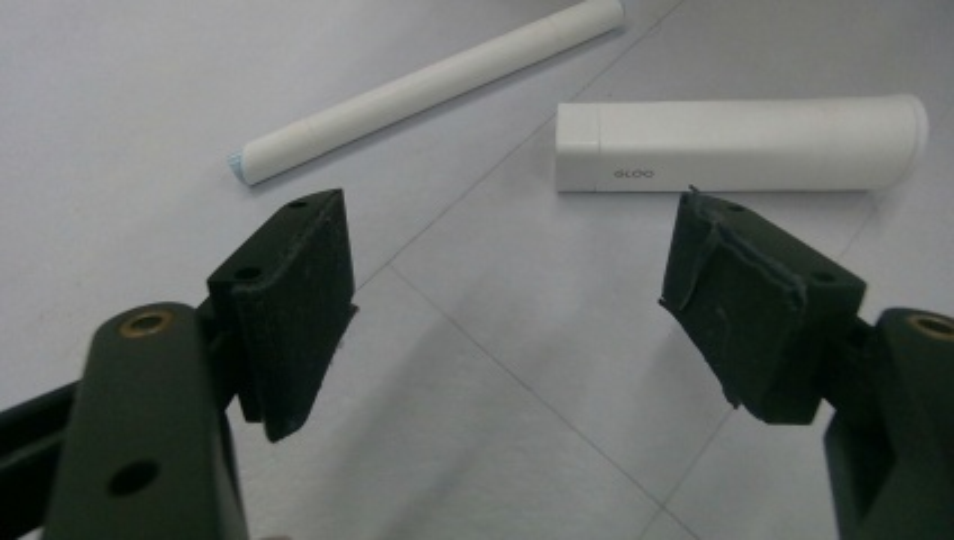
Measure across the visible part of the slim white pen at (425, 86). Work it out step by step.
Actual span ≈ 1.2 cm
Edge pixels: (419, 71), (433, 104)
Apparent span = √((433 − 419)² + (104 − 71)²) = 36 px
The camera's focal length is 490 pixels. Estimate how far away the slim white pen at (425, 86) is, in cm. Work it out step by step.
Distance = focal length × actual span / apparent span = 490 × 1.2 / 36 = 16.3 cm
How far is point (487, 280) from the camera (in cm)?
13.7
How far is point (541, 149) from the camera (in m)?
0.157
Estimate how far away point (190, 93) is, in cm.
19.3
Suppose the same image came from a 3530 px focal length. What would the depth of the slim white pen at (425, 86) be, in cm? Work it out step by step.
Distance = focal length × actual span / apparent span = 3530 × 1.2 / 36 = 117.7 cm
